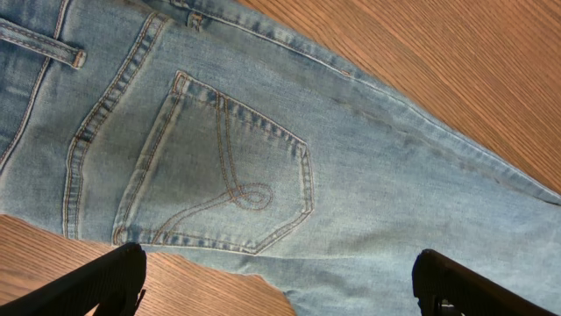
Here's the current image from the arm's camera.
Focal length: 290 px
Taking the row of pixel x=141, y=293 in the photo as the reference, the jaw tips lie above it.
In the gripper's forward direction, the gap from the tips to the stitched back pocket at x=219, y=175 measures 15.8 centimeters.
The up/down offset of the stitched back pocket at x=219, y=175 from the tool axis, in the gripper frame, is 5.7 centimeters down.
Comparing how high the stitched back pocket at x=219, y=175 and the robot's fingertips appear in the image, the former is higher.
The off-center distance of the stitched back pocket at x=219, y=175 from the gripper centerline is 5.7 centimeters to the left.
